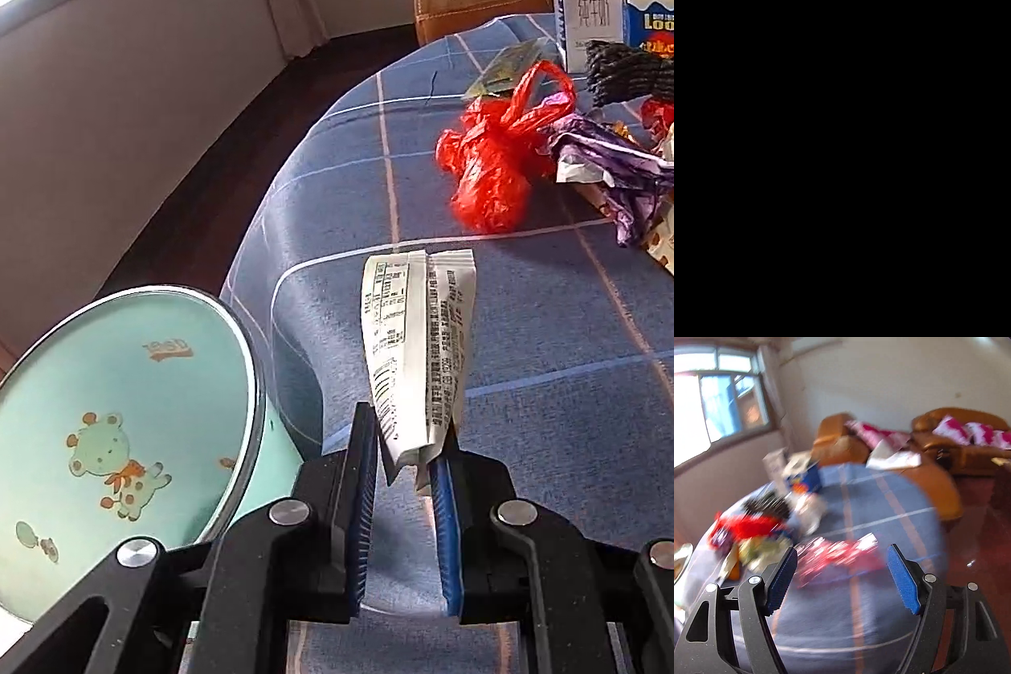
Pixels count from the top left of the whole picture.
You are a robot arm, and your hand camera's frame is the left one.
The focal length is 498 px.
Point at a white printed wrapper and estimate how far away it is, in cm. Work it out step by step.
Location: (417, 344)
Opposite edges: (365, 359), (469, 359)
Size in the image = 469 - 365 = 104 px
Physical size ~ 2.6 cm
Distance from the camera = focal length * physical size / size in the image = 498 * 2.6 / 104 = 12.4 cm
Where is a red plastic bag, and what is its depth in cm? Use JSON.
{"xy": [493, 154], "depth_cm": 22.0}
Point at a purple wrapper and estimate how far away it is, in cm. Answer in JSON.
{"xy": [622, 165], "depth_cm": 19.8}
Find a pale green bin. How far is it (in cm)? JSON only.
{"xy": [103, 435], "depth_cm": 32.2}
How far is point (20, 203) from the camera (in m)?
0.930
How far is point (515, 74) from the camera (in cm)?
34.6
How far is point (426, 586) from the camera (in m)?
0.149
